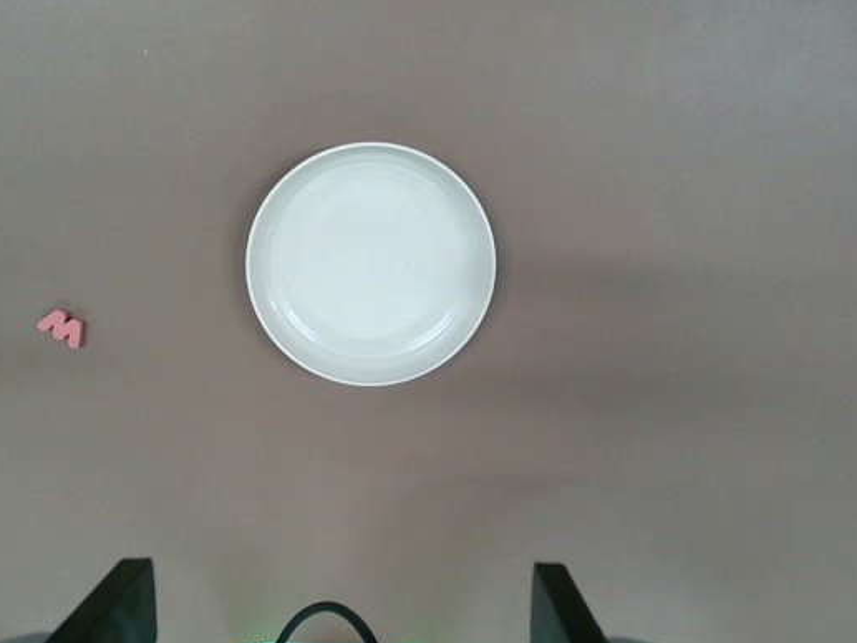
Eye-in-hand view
The beige plate is approximately 19.9 cm in width.
In camera coordinates, the beige plate has a depth of 52.9 cm.
